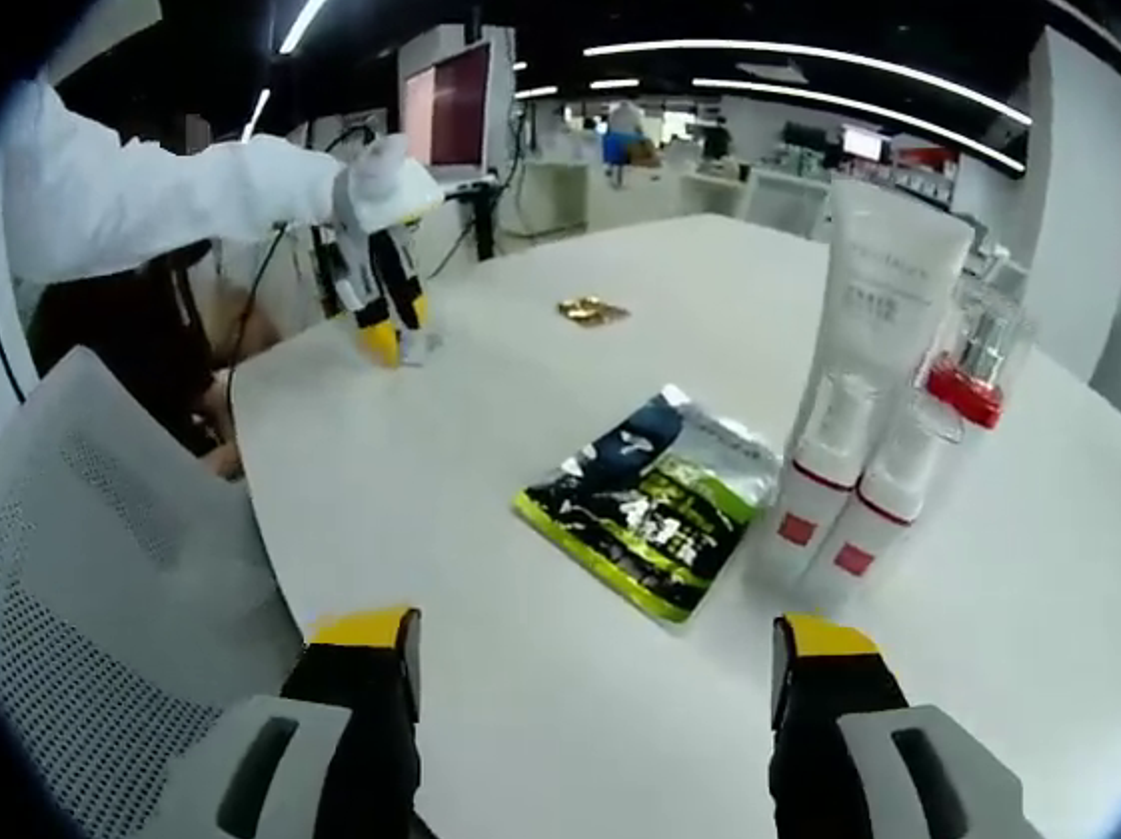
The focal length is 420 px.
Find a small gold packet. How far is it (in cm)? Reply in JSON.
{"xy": [588, 312], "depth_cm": 45.3}
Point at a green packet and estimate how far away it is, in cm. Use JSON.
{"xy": [650, 508], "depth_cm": 23.5}
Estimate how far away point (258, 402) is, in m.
0.329
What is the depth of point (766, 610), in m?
0.183
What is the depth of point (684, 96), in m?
3.906
